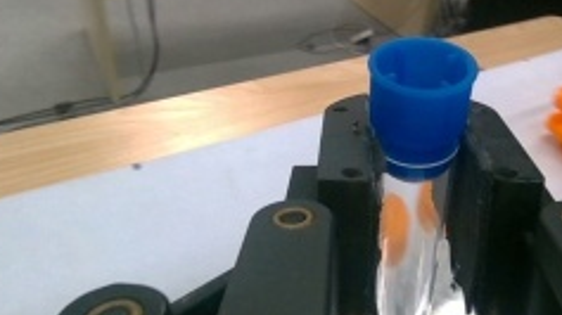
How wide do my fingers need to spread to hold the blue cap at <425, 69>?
1.7cm
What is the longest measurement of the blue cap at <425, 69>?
2.6cm
